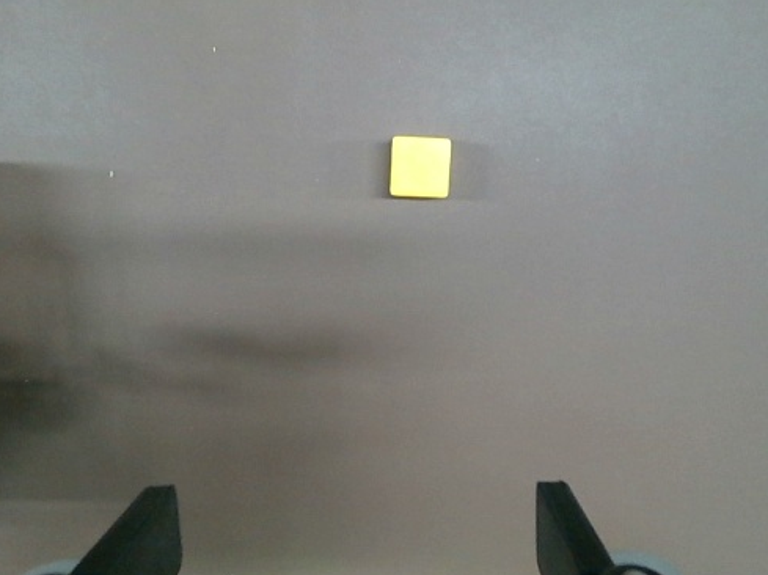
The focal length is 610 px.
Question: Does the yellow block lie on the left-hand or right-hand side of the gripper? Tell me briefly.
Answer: Right, judging by the image.

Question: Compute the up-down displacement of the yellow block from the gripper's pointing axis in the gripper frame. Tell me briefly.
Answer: The yellow block is 114mm up.

